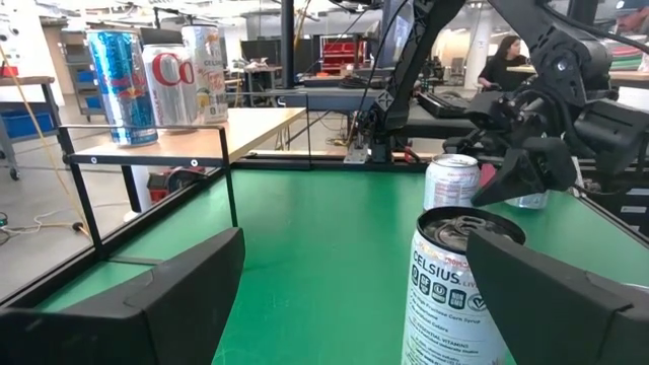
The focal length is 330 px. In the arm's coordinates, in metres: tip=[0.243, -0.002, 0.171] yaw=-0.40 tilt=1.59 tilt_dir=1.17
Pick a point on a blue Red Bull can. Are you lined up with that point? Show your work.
Blue Red Bull can: pixel (114, 45)
Spot straight below the gripper: below the image
Error right in the image ~ -0.247 m
Error up in the image ~ 0.291 m
Image right, in the arm's axes = (cos(yaw), sin(yaw)) = (cos(-0.40), sin(-0.40)) = (0.921, -0.389)
Image up, in the arm's axes = (-sin(yaw), cos(yaw)) = (0.389, 0.921)
Move = error right * image right + error up * image up = -0.247 * (0.921, -0.389) + 0.291 * (0.389, 0.921) = (-0.114, 0.364) m
New position = tip + move = (0.243, -0.002) + (-0.114, 0.364) = (0.129, 0.362) m
Length of the move = sqrt((-0.114)**2 + 0.364**2) = 0.381 m
Lined up (within 0.02 m)? 0.381 >= 0.02, so no
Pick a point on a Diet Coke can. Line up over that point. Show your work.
Diet Coke can: pixel (167, 64)
Spot straight below the gripper: below the image
Error right in the image ~ -0.227 m
Error up in the image ~ 0.369 m
Image right, in the arm's axes = (cos(yaw), sin(yaw)) = (cos(-0.40), sin(-0.40)) = (0.921, -0.389)
Image up, in the arm's axes = (-sin(yaw), cos(yaw)) = (0.389, 0.921)
Move = error right * image right + error up * image up = -0.227 * (0.921, -0.389) + 0.369 * (0.389, 0.921) = (-0.066, 0.428) m
New position = tip + move = (0.243, -0.002) + (-0.066, 0.428) = (0.177, 0.426) m
Length of the move = sqrt((-0.066)**2 + 0.428**2) = 0.433 m
Already lined up (within 0.02 m)? 0.433 >= 0.02, so no
